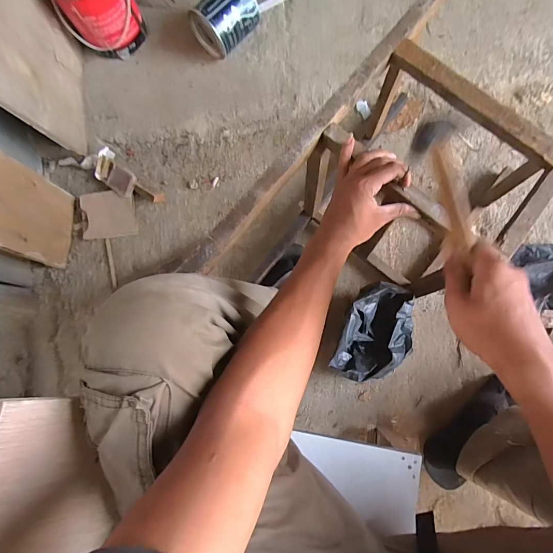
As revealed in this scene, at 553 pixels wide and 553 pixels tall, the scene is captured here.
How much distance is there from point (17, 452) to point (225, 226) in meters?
0.287

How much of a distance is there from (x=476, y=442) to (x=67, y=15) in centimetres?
118.2

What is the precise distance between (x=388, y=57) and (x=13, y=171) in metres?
0.717

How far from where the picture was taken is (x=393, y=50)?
1.565 feet

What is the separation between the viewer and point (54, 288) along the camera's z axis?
2.789ft

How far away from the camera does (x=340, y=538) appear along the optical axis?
0.376 meters

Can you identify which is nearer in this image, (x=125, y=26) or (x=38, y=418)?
(x=38, y=418)

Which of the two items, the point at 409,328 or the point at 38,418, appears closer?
the point at 38,418

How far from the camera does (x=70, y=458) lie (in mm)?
297

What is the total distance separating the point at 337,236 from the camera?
0.412 meters

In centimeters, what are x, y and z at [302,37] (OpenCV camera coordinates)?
(7.0, -57.5, 86.6)

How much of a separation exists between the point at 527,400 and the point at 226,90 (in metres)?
0.876

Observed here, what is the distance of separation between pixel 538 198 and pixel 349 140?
0.845 feet

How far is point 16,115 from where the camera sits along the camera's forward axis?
721 millimetres

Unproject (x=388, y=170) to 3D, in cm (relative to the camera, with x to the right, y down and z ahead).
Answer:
(13.5, -12.5, 40.9)

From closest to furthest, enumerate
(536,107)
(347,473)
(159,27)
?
(347,473) → (536,107) → (159,27)

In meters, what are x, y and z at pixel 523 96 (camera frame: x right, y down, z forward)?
(0.591, -0.426, 0.794)

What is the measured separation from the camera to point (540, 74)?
2.562ft

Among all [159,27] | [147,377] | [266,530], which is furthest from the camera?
[159,27]

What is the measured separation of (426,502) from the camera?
65.1cm

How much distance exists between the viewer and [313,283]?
14.66 inches

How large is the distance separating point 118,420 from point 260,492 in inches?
4.50

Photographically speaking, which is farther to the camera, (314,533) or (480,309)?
(314,533)
